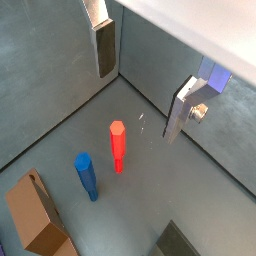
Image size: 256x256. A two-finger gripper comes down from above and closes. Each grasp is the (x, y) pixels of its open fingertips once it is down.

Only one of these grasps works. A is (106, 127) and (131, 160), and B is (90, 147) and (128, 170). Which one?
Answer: A

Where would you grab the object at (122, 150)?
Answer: [[104, 144], [131, 142]]

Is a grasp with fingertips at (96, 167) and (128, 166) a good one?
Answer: No

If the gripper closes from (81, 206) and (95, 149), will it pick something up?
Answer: Yes

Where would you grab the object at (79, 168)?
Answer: [[72, 183], [100, 166]]

